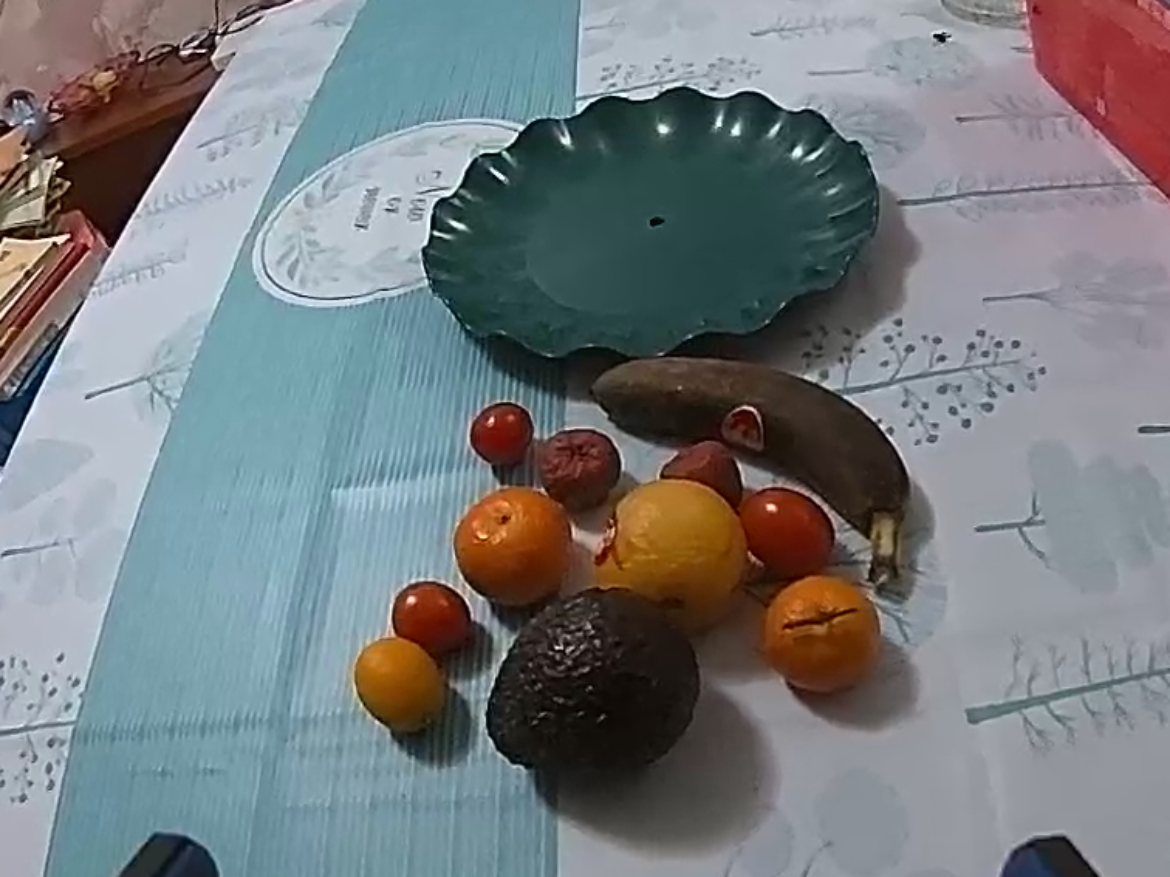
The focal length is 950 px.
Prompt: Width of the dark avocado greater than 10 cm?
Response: no

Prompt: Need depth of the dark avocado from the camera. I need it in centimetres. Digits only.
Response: 28.8

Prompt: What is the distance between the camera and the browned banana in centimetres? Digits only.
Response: 36.9

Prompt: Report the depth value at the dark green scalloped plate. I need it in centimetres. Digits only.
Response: 48.4

